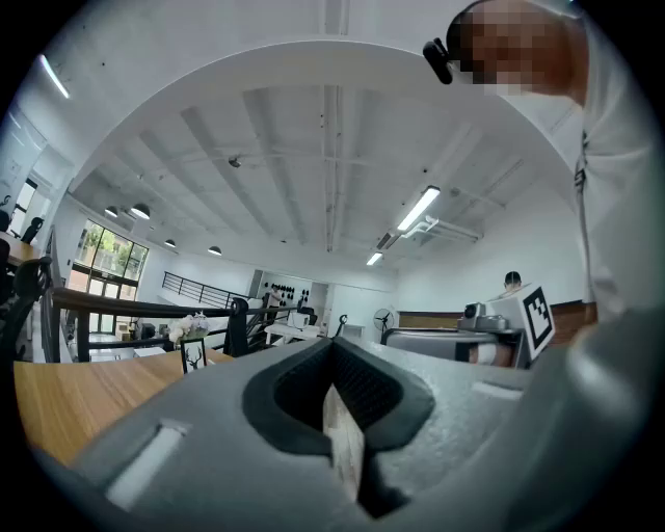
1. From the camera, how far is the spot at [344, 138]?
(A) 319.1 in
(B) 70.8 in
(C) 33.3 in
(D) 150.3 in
B
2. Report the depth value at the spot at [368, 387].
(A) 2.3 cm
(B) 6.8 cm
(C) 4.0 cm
B
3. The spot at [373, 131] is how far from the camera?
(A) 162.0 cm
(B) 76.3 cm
A
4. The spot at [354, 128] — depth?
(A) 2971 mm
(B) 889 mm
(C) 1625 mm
C
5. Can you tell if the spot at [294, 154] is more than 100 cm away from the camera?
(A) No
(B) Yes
B
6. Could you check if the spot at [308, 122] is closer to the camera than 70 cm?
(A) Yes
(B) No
B
